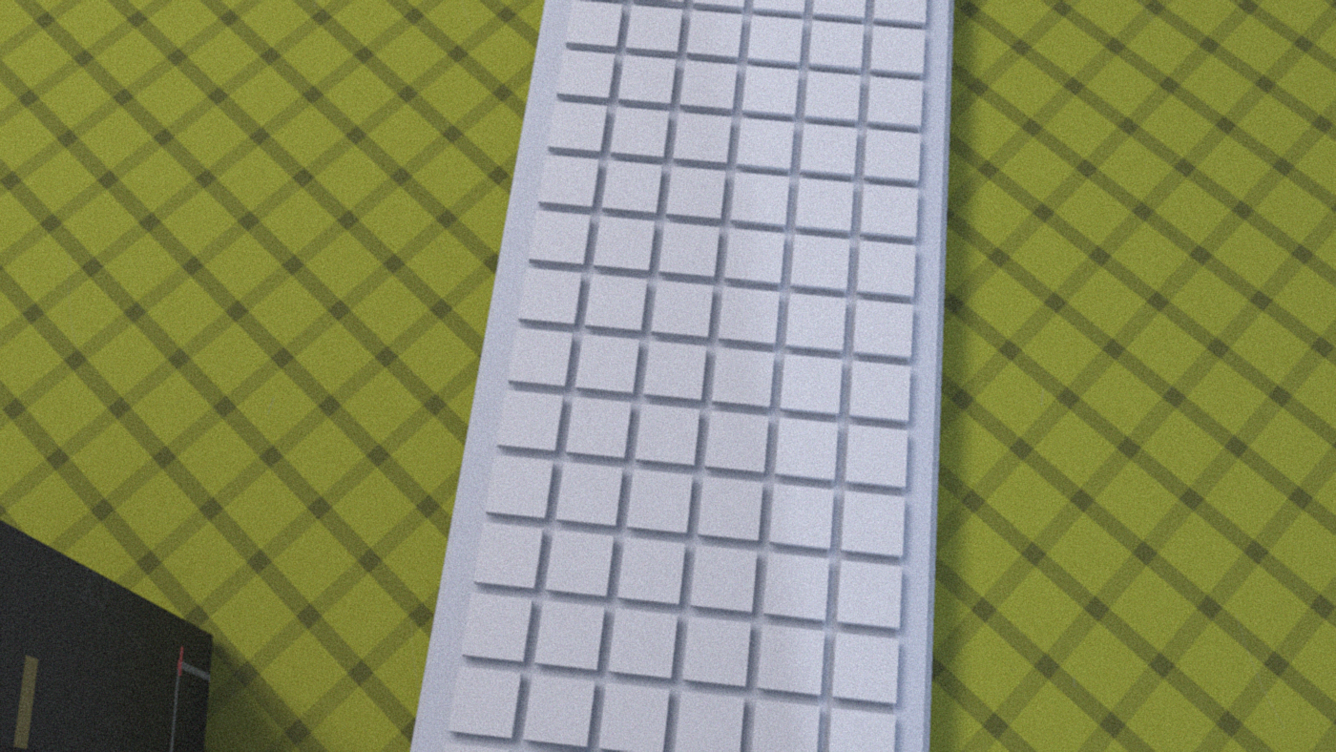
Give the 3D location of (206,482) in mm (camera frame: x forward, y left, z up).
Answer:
(362, 132, -30)

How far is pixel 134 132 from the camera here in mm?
406

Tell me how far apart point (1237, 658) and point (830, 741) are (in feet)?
0.38

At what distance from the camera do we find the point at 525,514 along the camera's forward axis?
338 millimetres

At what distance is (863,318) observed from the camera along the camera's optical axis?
0.36m

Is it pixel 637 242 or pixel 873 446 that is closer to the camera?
pixel 873 446

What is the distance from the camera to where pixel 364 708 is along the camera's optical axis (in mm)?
338

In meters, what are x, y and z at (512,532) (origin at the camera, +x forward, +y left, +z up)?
(0.337, 0.041, -0.041)

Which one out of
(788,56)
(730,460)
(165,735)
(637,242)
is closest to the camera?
(165,735)

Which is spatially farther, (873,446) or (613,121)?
(613,121)

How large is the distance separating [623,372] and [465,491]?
0.05m

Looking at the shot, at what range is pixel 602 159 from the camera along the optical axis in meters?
0.38

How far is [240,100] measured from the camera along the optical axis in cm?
41.0

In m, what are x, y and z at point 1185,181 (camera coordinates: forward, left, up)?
(0.396, -0.161, 0.061)

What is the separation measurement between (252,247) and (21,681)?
179mm

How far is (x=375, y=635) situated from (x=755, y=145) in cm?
17.9

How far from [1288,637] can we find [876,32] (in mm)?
212

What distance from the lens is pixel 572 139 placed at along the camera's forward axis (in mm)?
382

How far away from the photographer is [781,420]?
0.35 m

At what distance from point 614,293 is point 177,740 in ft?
0.53

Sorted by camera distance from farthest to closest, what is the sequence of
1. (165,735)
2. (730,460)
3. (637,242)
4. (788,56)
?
1. (788,56)
2. (637,242)
3. (730,460)
4. (165,735)

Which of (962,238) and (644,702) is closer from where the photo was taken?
(644,702)

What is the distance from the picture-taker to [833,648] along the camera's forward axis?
12.89 inches
